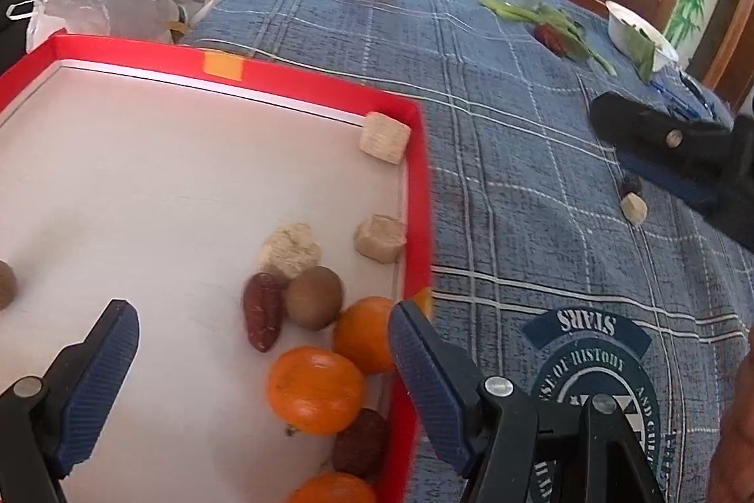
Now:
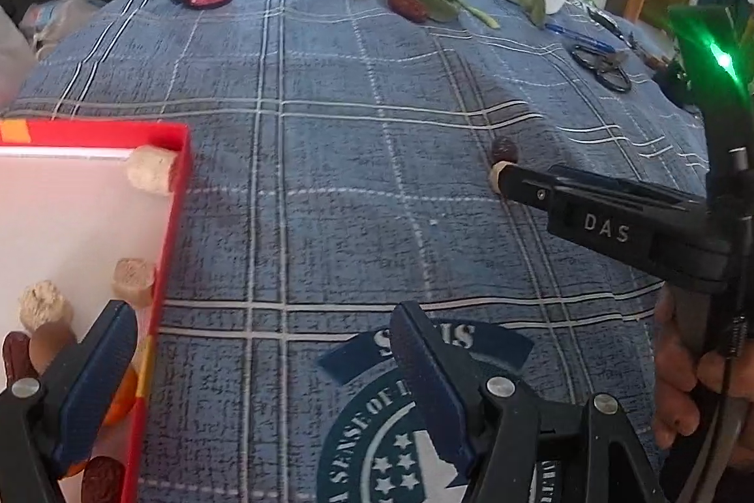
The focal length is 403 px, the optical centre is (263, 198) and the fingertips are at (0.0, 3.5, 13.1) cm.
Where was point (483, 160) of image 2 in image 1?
[615, 189]
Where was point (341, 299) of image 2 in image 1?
[535, 280]
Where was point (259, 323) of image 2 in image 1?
[480, 291]
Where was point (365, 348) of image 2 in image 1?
[551, 323]
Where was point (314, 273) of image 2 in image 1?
[515, 255]
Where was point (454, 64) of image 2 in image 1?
[592, 103]
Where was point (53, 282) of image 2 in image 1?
[308, 226]
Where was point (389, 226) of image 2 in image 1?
[563, 227]
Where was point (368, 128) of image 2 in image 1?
[536, 142]
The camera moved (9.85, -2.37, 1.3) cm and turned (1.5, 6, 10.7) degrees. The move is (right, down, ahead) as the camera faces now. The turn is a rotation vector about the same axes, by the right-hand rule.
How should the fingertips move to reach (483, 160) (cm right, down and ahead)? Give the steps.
In image 1: (615, 189)
Lens distortion: too large to triangulate
Depth by eye ≈ 23.9 cm
Right of the camera ≈ 14.6 cm
Down from the camera ≈ -2.6 cm
Offset = (right, down, depth) − fingertips = (14.6, -2.6, 23.9) − (0.0, 3.5, 13.1) = (14.6, -6.1, 10.8) cm
Between the fingers? no
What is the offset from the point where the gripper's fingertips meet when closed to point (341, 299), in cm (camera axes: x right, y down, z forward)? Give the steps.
In image 1: (535, 280)
Lens distortion: too large to triangulate
Depth by eye ≈ 18.1 cm
Right of the camera ≈ 3.6 cm
Down from the camera ≈ 4.7 cm
Offset = (right, down, depth) − fingertips = (3.6, 4.7, 18.1) − (0.0, 3.5, 13.1) = (3.6, 1.2, 5.0) cm
Between the fingers? no
